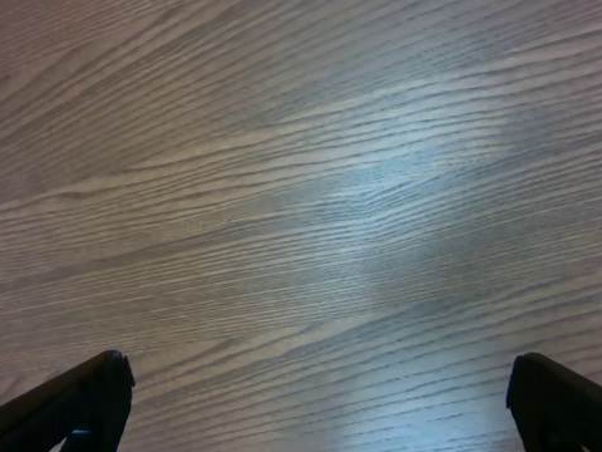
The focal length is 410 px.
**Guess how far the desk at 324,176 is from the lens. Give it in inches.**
12.5 inches.

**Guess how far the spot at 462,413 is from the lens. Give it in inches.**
11.6 inches.

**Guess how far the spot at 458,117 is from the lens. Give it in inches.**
11.4 inches.

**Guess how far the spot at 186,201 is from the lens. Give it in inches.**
13.8 inches.

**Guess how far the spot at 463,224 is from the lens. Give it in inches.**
11.5 inches.

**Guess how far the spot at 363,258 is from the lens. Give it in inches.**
12.3 inches.

